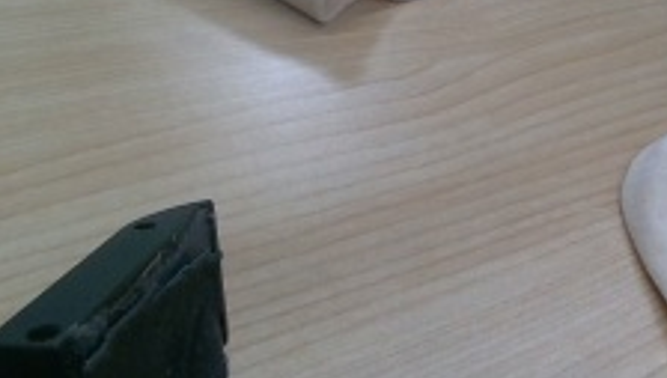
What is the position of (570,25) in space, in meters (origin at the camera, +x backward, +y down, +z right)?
(-0.228, -0.060, 0.086)

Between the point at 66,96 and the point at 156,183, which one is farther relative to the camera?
the point at 66,96

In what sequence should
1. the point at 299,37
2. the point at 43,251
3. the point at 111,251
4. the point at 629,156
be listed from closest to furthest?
the point at 111,251, the point at 43,251, the point at 629,156, the point at 299,37

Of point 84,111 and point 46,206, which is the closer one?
point 46,206

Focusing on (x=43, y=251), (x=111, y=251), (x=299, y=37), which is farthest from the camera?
(x=299, y=37)

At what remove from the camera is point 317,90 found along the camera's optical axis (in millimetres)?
200

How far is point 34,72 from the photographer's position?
0.669ft

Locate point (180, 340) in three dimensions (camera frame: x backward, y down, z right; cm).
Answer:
(-8.5, 1.9, -1.9)

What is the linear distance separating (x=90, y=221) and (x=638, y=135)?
6.11 inches

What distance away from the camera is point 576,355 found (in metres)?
0.138

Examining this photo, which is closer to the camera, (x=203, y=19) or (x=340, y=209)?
(x=340, y=209)

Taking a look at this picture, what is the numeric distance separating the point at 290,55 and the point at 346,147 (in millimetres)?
45

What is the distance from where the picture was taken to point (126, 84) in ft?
0.658

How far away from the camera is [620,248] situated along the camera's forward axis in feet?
0.522

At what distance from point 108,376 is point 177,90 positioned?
0.139 metres

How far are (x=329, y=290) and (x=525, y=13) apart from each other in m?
0.140

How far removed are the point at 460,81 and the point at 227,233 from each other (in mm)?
90

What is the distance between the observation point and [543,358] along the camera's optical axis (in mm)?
138

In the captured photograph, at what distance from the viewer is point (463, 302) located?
149 millimetres

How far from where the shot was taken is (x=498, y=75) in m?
0.208

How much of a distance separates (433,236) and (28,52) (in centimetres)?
13.5

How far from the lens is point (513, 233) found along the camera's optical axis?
163mm

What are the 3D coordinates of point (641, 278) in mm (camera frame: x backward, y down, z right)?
(-152, 22, 78)
